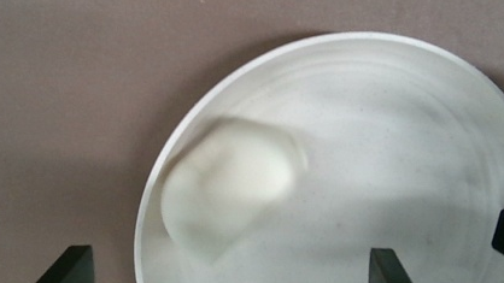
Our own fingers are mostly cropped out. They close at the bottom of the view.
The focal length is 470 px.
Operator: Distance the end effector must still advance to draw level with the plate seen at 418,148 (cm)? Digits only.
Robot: 7.5
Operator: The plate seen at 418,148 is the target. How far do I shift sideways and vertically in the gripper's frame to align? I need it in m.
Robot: right: 0.090, up: 0.031
